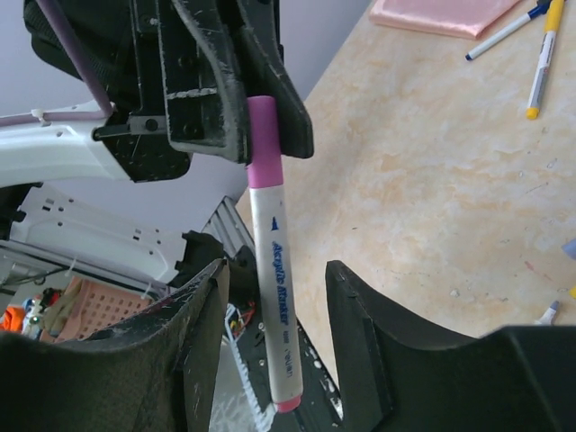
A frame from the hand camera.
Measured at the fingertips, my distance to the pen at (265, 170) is 5 cm.
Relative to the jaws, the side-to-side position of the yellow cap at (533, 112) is 24 cm right.
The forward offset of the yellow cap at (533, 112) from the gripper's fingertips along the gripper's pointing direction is 22 cm.
